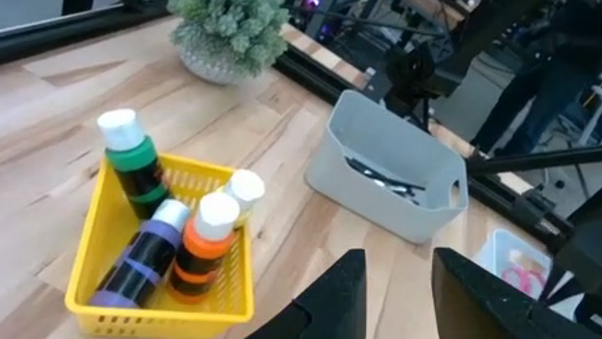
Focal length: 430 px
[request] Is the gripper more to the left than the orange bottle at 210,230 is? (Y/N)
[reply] N
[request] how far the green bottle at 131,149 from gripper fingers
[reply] My estimate: 0.284 metres.
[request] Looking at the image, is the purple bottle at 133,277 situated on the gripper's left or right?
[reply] That's left.
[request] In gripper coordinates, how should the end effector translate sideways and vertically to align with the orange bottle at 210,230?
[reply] Shift 0.117 metres left and 0.065 metres down.
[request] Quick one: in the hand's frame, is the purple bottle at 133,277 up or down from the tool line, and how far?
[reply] Move the gripper 0.098 metres down.
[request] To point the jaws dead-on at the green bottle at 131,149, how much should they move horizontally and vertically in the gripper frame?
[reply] The gripper should go 0.187 metres left and 0.021 metres down.
